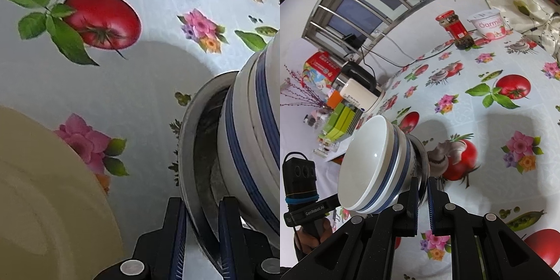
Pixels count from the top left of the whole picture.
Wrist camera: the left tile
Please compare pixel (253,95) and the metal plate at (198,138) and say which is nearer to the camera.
Pixel (253,95).
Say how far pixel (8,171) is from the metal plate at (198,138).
About 9.0 centimeters.
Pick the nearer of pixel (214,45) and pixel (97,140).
Pixel (97,140).
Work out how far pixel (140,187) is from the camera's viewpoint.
About 19.2 centimeters.
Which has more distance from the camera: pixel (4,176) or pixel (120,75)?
Pixel (120,75).
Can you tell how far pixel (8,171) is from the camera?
About 13.8 centimeters.
